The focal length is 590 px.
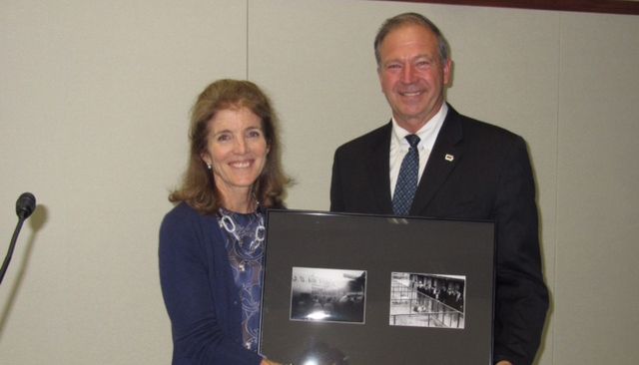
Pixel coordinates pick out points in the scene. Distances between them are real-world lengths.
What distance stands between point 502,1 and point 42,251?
2470 millimetres

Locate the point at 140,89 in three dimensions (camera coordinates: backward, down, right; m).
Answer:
(-2.69, -0.42, -0.81)

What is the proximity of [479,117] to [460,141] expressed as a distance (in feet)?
3.96

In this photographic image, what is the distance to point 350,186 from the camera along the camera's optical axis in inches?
76.9

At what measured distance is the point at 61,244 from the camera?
267 cm

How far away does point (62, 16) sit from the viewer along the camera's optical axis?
2641 millimetres

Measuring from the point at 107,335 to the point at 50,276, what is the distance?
37 cm

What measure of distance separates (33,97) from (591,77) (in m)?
2.68

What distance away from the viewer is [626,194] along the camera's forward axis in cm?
303

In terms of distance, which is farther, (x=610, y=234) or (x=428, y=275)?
(x=610, y=234)

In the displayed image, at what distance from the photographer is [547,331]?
9.86 ft

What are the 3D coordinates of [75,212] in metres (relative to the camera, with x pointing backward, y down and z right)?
(-2.67, 0.14, -1.10)

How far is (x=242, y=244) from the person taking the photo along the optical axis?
1.70 meters

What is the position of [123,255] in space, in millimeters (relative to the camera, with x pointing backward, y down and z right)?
(-2711, 337, -900)

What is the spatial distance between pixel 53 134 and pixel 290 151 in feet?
3.50

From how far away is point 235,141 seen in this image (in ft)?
5.55

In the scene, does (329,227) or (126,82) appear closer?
(329,227)

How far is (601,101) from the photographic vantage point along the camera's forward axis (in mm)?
2998

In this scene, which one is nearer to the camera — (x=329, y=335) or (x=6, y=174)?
(x=329, y=335)

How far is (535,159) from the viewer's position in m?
2.96

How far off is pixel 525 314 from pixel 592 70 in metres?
1.80
